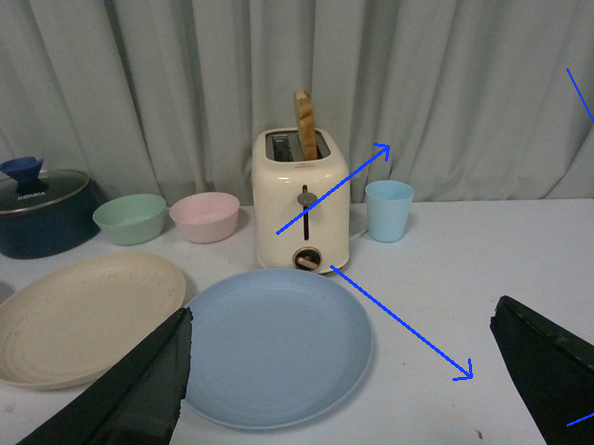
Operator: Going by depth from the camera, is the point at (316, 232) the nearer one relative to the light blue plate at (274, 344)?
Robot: No
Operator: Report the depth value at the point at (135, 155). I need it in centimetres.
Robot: 65.4
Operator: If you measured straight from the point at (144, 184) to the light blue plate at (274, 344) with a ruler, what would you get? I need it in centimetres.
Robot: 43.2
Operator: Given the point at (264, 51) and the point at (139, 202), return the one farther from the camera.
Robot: point at (139, 202)
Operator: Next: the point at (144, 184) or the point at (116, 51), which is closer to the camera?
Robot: point at (116, 51)
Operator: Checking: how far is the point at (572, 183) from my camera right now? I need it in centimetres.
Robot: 70.0
